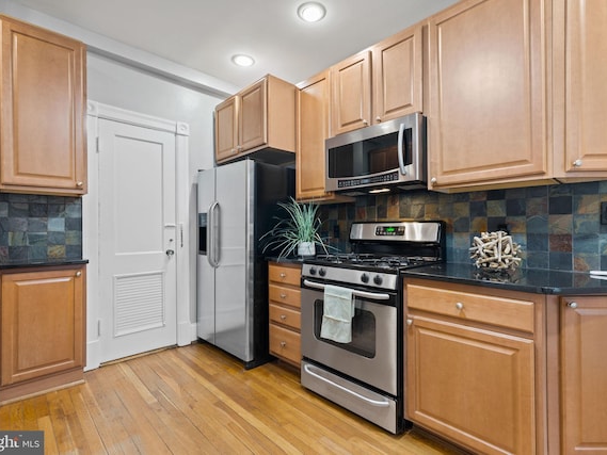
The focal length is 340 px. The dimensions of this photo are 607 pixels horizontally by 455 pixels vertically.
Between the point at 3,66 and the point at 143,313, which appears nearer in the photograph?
the point at 3,66

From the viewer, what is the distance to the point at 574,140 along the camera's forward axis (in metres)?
1.52

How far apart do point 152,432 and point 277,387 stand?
0.84 m

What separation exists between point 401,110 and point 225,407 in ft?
7.17

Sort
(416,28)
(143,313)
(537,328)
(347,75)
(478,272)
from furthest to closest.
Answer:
(143,313) > (347,75) > (416,28) > (478,272) > (537,328)

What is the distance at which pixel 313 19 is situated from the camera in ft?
8.21

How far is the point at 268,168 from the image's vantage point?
9.35 feet

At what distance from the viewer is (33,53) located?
2267mm

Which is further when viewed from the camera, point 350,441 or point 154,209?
point 154,209

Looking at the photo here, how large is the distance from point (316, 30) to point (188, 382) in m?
2.85

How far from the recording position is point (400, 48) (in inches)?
83.6

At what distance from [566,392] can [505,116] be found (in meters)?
1.29

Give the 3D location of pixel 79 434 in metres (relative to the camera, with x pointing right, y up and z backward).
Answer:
(-1.22, -1.13, -1.87)

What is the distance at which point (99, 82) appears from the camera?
286 centimetres

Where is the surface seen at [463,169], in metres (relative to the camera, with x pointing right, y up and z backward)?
(0.90, 0.32, -1.86)

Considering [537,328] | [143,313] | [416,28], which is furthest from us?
[143,313]

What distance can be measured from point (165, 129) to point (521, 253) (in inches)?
121

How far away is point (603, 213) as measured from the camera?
1649 millimetres

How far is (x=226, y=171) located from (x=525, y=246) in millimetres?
2267

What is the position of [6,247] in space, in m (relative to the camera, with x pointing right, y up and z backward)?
(-2.05, -0.14, -2.38)

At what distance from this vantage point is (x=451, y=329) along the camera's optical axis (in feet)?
5.26

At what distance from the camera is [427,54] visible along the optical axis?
202cm
